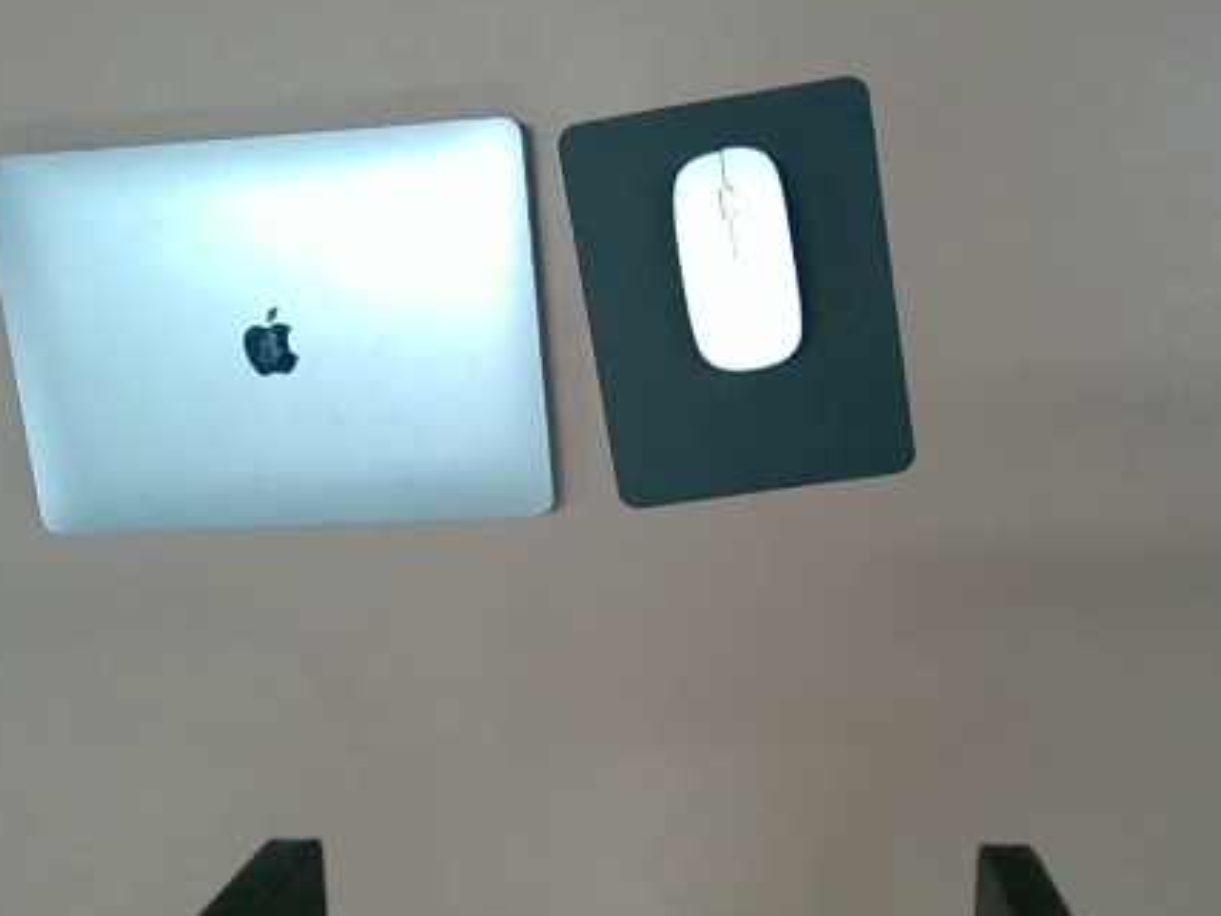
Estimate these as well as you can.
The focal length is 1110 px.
Can you tell whether the silver laptop at pixel 269,329 is broader than 0.43 meters? (yes/no) Answer: no
So how long's the white mouse at pixel 740,269? A rough figure will do. Answer: 0.11 meters
How far off is the silver laptop at pixel 269,329 from whoever took this picture? A rough figure will do. Answer: 0.60 meters
Width of the white mouse at pixel 740,269 greater than 0.07 meters? (yes/no) Answer: no
Can you tell how far the white mouse at pixel 740,269 is from the camera? A rough figure will do. Answer: 0.57 meters
What is the true length of the silver laptop at pixel 269,329, not its size in pixels? A rough figure will do. Answer: 0.30 meters
